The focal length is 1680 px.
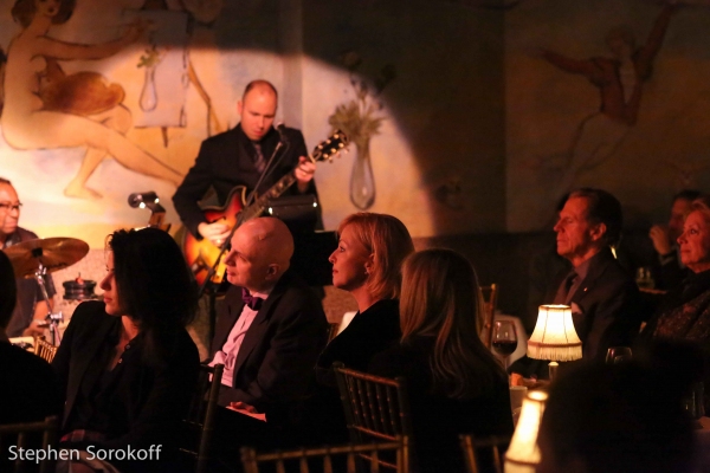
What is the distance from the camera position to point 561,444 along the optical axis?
2746 millimetres

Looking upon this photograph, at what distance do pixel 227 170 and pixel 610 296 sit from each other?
5.22 metres

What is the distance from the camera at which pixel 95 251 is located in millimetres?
11813

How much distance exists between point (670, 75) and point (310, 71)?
3151 mm

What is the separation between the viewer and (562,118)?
14.2m

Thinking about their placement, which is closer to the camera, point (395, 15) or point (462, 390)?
point (462, 390)

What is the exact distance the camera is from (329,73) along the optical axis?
12.9 metres

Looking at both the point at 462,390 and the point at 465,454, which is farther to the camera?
the point at 462,390

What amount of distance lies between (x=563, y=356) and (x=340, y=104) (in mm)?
7122

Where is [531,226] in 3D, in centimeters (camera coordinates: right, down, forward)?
(152, -9, 1444)

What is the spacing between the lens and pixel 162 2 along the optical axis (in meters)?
12.1

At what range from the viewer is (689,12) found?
1379 centimetres

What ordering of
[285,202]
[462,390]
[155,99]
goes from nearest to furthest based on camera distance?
[462,390], [285,202], [155,99]

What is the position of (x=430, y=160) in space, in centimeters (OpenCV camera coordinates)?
(62, -63, 1376)

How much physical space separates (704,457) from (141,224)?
7605 mm

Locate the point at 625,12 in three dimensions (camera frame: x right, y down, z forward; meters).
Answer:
(2.25, -1.86, 13.97)

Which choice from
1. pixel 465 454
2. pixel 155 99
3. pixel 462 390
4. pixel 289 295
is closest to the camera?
pixel 465 454

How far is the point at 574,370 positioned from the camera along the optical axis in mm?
2789

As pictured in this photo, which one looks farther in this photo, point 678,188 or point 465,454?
point 678,188

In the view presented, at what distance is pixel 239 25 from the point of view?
12537 mm

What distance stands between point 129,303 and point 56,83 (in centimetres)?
670

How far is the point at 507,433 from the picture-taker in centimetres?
473

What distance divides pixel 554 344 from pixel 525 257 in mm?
8343
